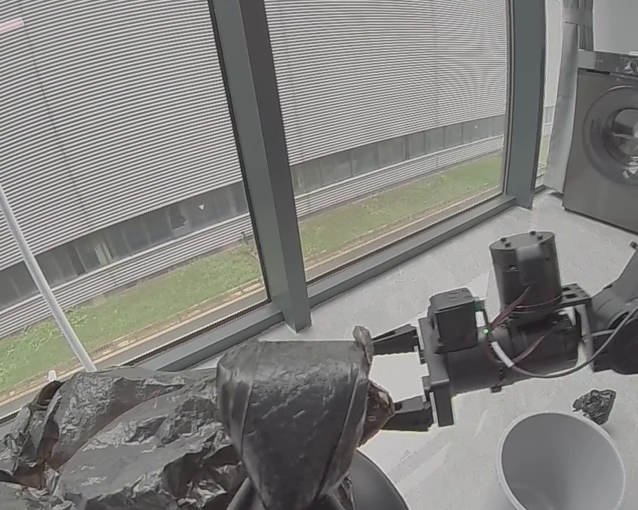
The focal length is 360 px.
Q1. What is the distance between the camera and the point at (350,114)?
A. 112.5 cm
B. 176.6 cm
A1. A

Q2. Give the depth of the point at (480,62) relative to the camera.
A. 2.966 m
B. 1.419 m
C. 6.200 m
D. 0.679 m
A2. B

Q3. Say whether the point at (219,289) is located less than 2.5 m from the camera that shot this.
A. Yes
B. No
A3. A

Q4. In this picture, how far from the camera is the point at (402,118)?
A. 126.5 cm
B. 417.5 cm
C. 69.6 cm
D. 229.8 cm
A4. A

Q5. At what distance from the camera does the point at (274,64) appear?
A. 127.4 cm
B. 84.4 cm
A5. B

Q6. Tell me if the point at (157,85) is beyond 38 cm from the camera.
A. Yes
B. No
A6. A

